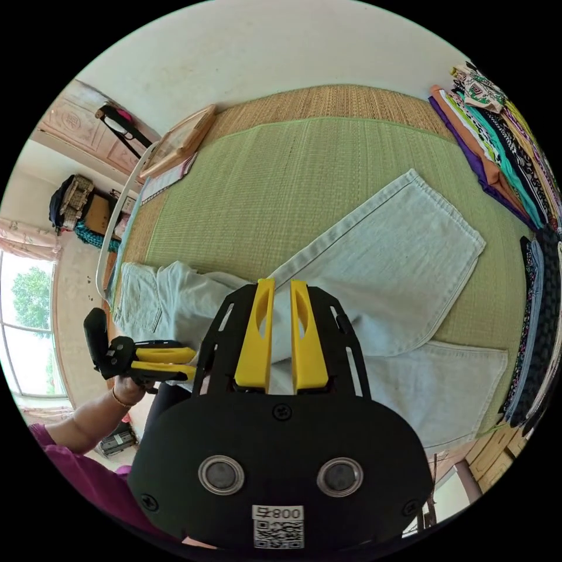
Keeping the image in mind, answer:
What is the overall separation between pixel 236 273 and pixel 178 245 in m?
0.21

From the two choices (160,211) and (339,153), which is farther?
(160,211)

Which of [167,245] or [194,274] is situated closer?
[194,274]

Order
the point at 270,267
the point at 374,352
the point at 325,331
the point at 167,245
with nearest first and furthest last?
the point at 325,331 < the point at 374,352 < the point at 270,267 < the point at 167,245

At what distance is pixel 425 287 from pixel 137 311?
64.9cm

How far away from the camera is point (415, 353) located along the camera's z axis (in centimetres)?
18.1

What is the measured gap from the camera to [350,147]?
0.25 meters

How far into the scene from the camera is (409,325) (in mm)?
187

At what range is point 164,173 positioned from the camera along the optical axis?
0.45 m

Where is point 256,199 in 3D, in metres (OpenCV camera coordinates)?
(-0.055, -0.177, 0.305)

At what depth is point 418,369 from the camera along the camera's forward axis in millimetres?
172

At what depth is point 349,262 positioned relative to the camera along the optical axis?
0.23 m

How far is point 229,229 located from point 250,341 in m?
0.30

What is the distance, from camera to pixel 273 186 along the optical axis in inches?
11.63

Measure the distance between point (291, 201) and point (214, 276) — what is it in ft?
0.65

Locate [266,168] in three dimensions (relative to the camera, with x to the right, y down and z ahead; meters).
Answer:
(-0.037, -0.259, 0.308)

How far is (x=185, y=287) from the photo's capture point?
0.26 metres

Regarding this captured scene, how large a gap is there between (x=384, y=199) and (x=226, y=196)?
32.7 cm

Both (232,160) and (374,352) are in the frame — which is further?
(232,160)

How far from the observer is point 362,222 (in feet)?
0.76

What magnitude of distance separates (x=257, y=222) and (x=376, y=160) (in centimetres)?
26.8

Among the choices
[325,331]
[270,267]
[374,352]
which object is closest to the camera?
[325,331]

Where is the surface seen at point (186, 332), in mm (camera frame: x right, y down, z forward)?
(-181, 85, 272)
